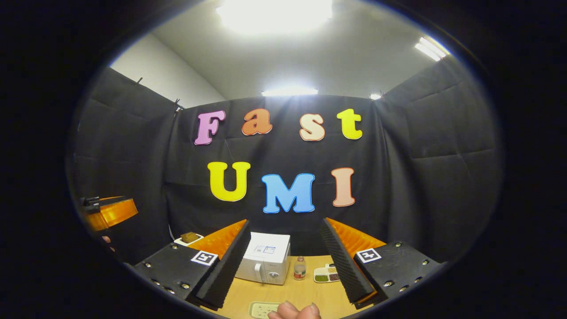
Depth-wise, how much farther is the small white dish at (189, 238) than the small bottle at (300, 268)?
A: 13.9 centimetres
B: 21.3 centimetres
C: 32.8 centimetres
D: 9.0 centimetres
A
Depth-wise, how much farther is the point at (209, 121) than the white microwave oven at (266, 261)?
A: 56.9 centimetres
B: 37.9 centimetres
C: 25.2 centimetres
D: 85.5 centimetres
A
Depth-wise, how much farther is the point at (306, 97) than the point at (361, 222)?
A: 14.8 centimetres
B: 29.2 centimetres
C: 20.8 centimetres
B
Depth-wise, how much farther is the point at (224, 209) than the point at (369, 242)?
A: 78.5 centimetres
B: 162.1 centimetres
C: 692.0 centimetres
D: 335.0 centimetres
A
how far the small bottle at (300, 268) from the white microwave oven at (266, 261)
A: 18.2 centimetres
B: 7.5 centimetres
C: 28.5 centimetres
D: 11.7 centimetres
A
How much distance separates the camera from the point at (222, 187)?
A: 33.6 centimetres
B: 145.8 centimetres
C: 54.8 centimetres
D: 89.4 centimetres
D
